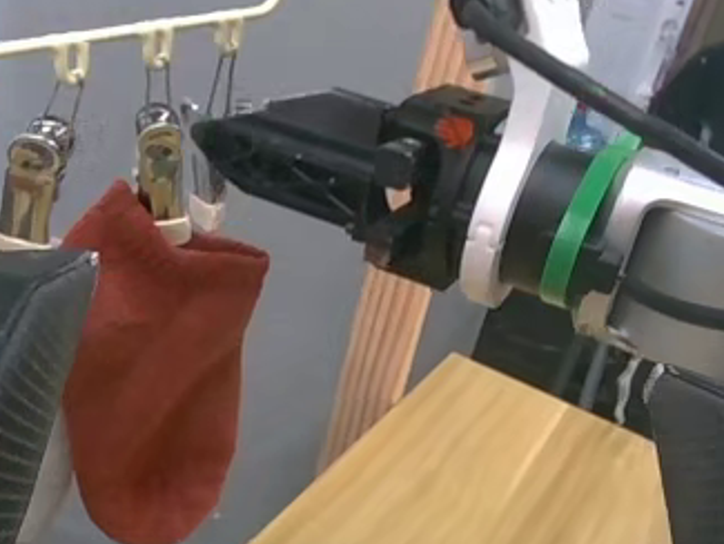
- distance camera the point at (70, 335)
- Approximately 9.1 centimetres.
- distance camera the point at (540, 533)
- Approximately 52.7 centimetres.
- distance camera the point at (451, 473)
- Approximately 57.8 centimetres.
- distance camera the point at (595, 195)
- Approximately 25.4 centimetres.
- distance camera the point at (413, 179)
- Approximately 26.5 centimetres.
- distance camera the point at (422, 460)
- Approximately 58.8 centimetres.
